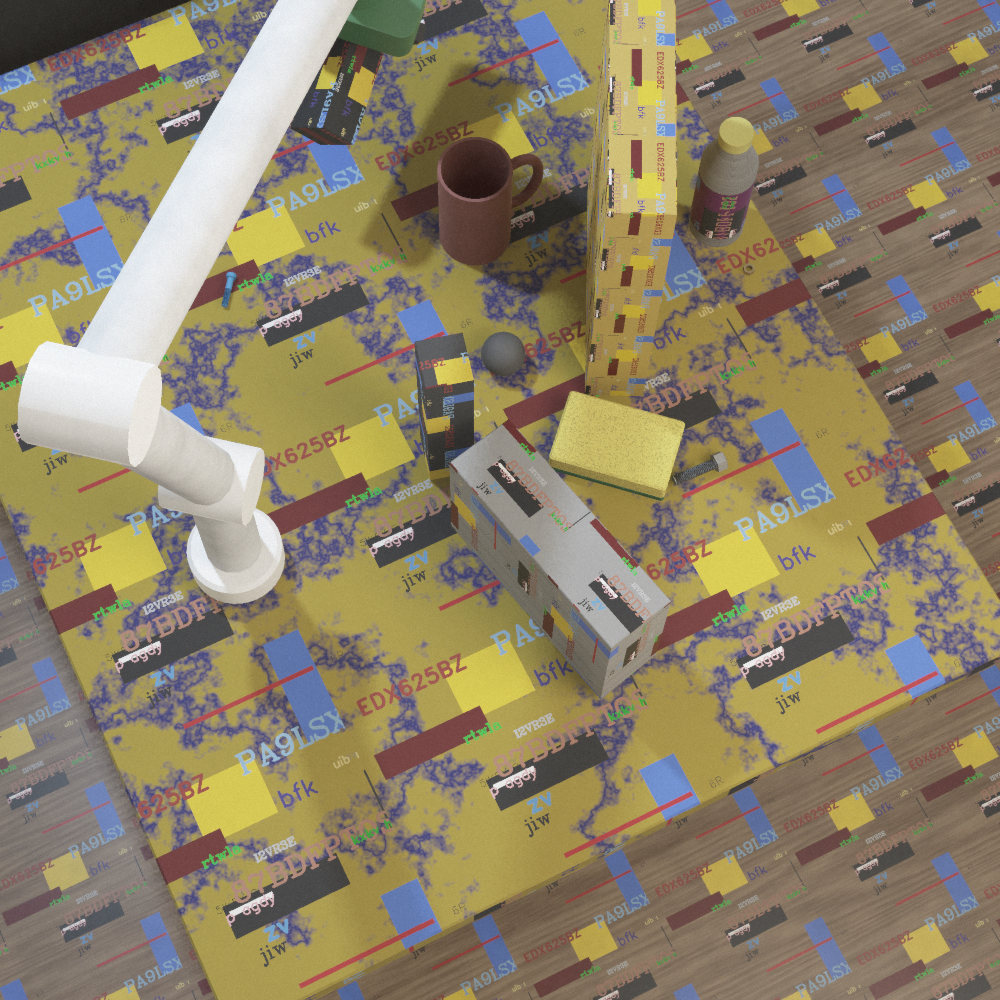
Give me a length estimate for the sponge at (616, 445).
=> 11 centimeters.
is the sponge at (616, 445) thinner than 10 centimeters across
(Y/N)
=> Y.
